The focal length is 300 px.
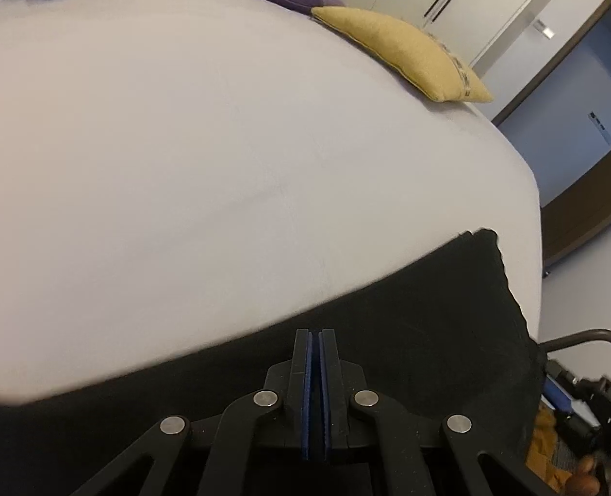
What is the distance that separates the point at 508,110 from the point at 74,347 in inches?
107.59

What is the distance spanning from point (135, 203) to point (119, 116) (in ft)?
0.487

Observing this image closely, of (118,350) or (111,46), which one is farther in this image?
(111,46)

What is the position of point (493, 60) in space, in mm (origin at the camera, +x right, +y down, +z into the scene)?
(1387, -1447, 1622)

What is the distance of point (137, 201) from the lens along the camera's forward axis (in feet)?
0.844

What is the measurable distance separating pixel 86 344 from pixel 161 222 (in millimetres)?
130

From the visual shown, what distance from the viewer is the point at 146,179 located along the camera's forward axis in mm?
275

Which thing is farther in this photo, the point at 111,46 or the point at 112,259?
the point at 111,46

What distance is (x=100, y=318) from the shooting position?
19.1 cm

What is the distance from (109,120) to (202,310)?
269 mm

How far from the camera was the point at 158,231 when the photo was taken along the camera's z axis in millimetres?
253

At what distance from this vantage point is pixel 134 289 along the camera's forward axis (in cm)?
21.7

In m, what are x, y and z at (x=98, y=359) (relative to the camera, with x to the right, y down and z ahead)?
(-0.155, 0.080, 0.175)

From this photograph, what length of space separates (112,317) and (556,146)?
2.976m

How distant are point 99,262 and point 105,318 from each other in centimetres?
5.0

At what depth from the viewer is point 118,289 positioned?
210mm

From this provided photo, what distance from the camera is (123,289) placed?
0.697ft

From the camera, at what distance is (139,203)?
0.258m

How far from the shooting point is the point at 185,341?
21.4cm

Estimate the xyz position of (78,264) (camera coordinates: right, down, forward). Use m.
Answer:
(-0.192, 0.010, 0.202)
